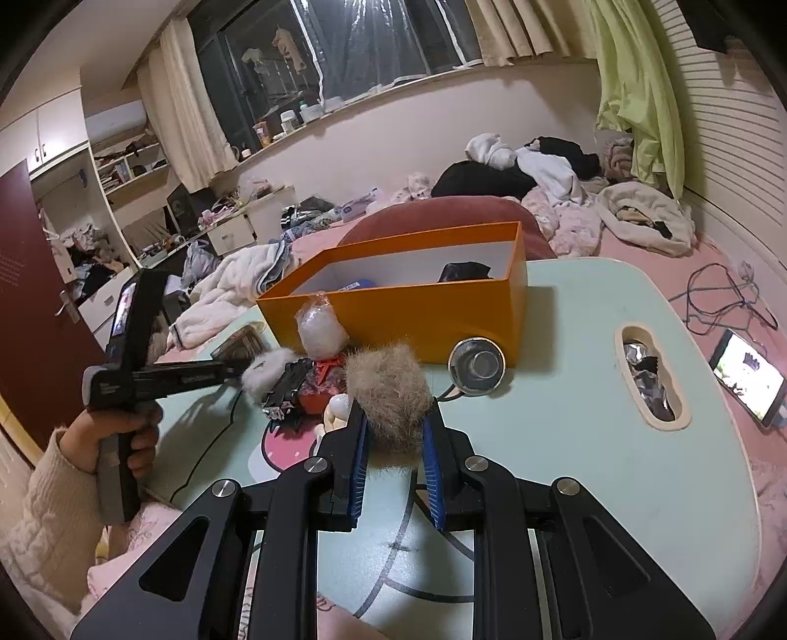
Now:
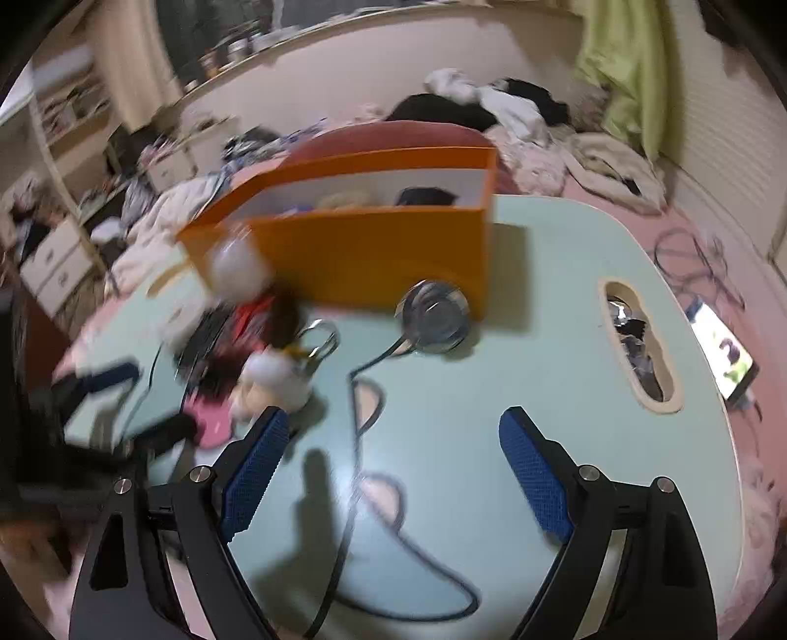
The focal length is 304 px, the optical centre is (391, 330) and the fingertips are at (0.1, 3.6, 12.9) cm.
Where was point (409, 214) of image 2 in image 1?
[451, 286]
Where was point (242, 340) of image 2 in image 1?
[323, 388]
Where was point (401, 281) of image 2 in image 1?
[448, 339]
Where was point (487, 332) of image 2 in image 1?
[519, 375]
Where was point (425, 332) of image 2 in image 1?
[470, 377]
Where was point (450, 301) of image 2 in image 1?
[488, 352]
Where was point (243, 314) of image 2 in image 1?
[323, 367]
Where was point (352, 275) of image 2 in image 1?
[413, 335]
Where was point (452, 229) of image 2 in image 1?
[486, 297]
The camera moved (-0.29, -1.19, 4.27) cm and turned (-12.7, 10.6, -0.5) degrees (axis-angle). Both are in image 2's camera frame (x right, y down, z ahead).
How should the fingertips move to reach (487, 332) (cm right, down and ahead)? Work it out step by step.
In image 1: (519, 375)
Lens distortion: too large to triangulate
Depth ≈ 15.9 cm
Right of the camera ≈ 5.2 cm
Down from the camera ≈ 0.1 cm
Offset = (right, down, depth) - fingertips = (5.2, 0.1, 15.9) - (0.1, 3.6, 12.9) = (5.1, -3.5, 3.0) cm
Between the fingers? no
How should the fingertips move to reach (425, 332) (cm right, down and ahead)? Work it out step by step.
In image 1: (470, 377)
Lens distortion: too large to triangulate
Depth ≈ 15.0 cm
Right of the camera = (x - centre x) * depth / focal length = (425 - 391) * 15.0 / 304 = 1.7 cm
Down from the camera = (y - centre y) * depth / focal length = (332 - 330) * 15.0 / 304 = 0.1 cm
Offset = (right, down, depth) - fingertips = (1.7, 0.1, 15.0) - (0.1, 3.6, 12.9) = (1.6, -3.5, 2.1) cm
Between the fingers? no
